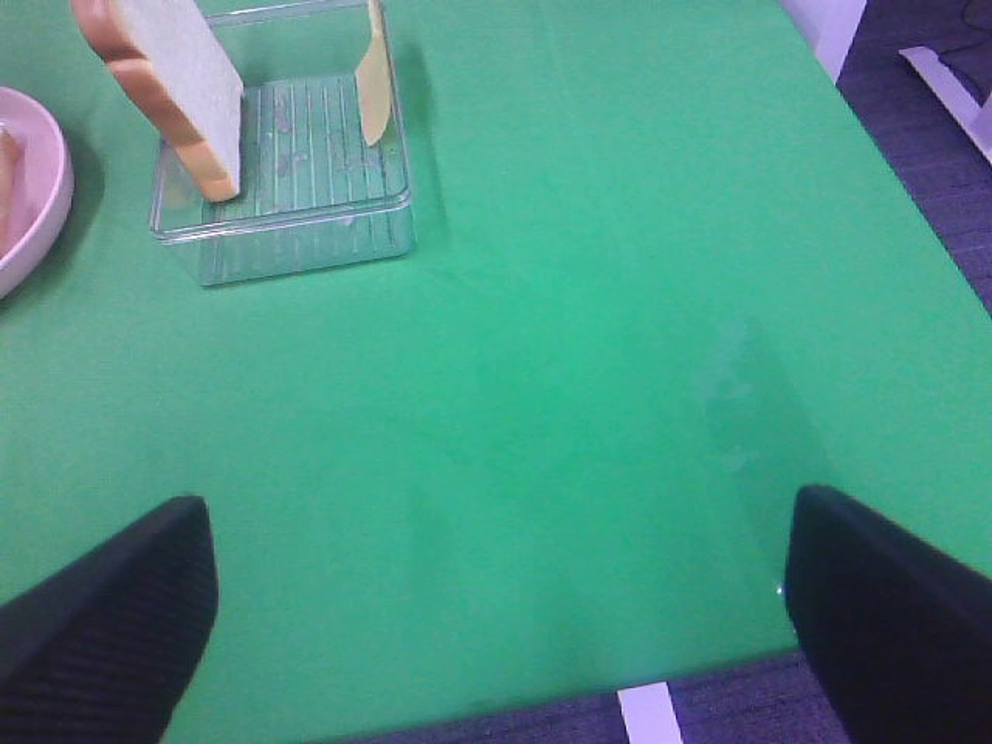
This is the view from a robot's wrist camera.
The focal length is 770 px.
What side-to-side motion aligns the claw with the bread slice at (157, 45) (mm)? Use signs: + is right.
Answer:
-163
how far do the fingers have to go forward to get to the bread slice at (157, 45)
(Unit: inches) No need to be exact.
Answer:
13
